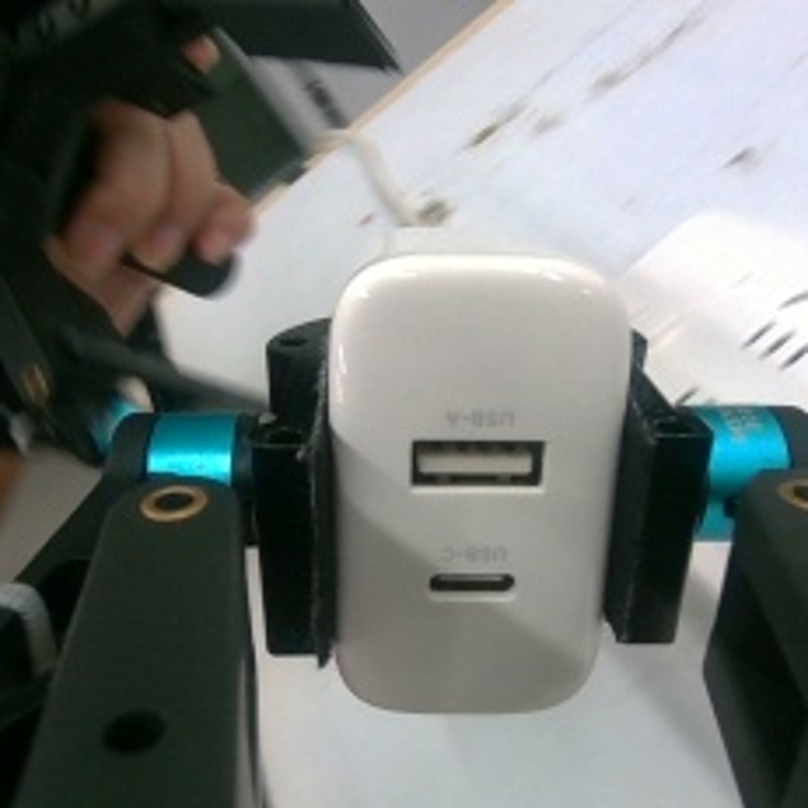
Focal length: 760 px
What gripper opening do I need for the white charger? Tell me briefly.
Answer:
Around 3.4 cm, I'd say.
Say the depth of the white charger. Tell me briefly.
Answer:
About 8.8 cm from the camera.
